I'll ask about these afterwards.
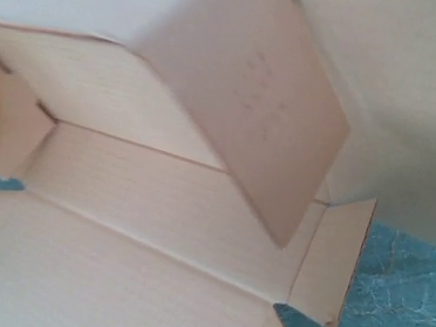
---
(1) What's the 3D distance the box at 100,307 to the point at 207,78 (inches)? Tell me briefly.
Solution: Best guess: 5.2 inches.
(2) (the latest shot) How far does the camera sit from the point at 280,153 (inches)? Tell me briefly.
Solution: Estimated at 3.4 inches.
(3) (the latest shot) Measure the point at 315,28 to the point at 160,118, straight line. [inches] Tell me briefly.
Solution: Around 3.5 inches, point to point.
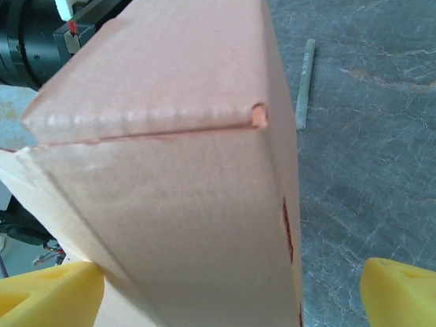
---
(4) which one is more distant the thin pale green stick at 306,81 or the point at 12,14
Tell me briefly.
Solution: The thin pale green stick at 306,81 sits farther back.
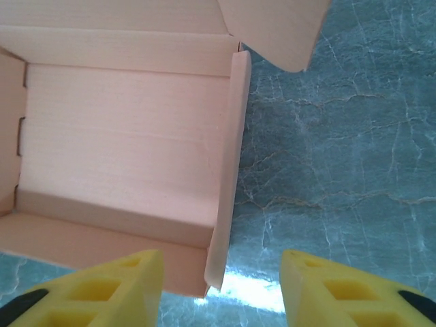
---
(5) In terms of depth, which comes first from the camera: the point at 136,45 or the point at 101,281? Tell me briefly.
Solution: It looks like the point at 101,281 is nearer.
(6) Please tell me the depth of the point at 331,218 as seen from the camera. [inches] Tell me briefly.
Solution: The depth is 5.6 inches.
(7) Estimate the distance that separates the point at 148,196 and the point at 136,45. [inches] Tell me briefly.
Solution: Close to 3.3 inches.
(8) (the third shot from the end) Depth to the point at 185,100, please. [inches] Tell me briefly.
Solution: The depth is 2.8 inches.
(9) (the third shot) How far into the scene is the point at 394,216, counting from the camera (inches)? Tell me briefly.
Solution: The point at 394,216 sits about 5.4 inches away.
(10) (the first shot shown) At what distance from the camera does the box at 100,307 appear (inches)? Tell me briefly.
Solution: Its depth is about 7.0 inches.
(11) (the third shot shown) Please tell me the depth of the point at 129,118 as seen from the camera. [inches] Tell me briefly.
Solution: 6.3 inches.
